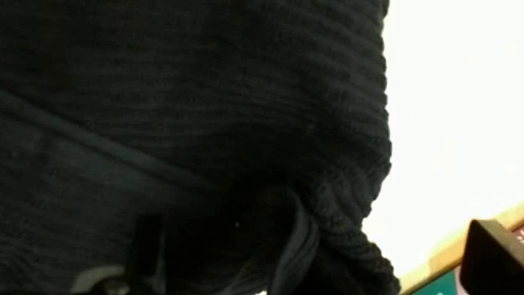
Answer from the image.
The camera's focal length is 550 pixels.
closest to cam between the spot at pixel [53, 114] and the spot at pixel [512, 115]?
Depth-wise, of the spot at pixel [53, 114] and the spot at pixel [512, 115], the nearer is the spot at pixel [53, 114].

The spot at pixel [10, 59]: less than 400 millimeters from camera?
yes

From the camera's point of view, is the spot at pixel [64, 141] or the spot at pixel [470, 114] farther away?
In terms of distance to the camera, between the spot at pixel [470, 114] and the spot at pixel [64, 141] the larger belongs to the spot at pixel [470, 114].

